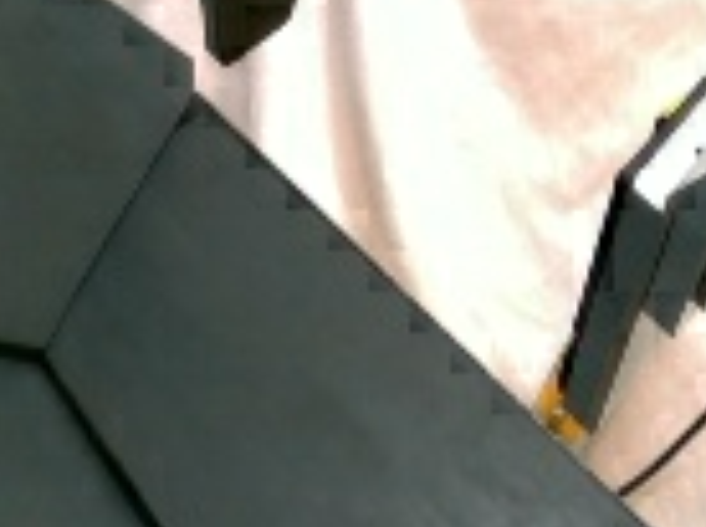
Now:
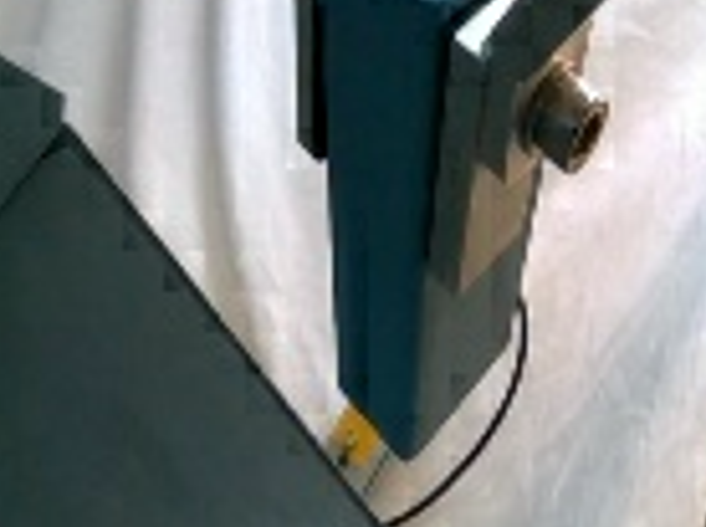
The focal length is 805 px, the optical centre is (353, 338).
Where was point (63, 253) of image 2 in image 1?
[217, 225]
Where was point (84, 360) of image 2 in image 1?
[259, 340]
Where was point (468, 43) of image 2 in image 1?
moved
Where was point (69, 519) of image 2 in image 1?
[270, 520]
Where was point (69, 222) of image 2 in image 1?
[217, 192]
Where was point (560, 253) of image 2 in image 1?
out of view
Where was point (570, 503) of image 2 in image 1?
out of view
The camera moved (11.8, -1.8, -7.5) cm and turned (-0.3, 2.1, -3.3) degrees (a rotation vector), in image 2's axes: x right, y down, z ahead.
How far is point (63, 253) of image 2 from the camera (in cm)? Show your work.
In image 1: (217, 225)
Lens distortion: small, but non-square pixels can throw off triangulation
Estimated depth ≈ 63.8 cm
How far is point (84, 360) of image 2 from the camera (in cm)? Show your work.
In image 1: (259, 340)
Lens distortion: small
Corrected for the turn = (259, 340) rotated by (0.3, -2.1, 3.3) degrees = (229, 329)
Shift in x = 229 - 84 = 145 px
Pixels from centre = 229 - 353 = -124 px
Depth = (focal length * move right - pixels from centre * move ahead) / shift = (805 * 11.8 - (-124) * (-7.5)) / 145 = (9499 - 930) / 145 = 8569 / 145 = 59.1 cm
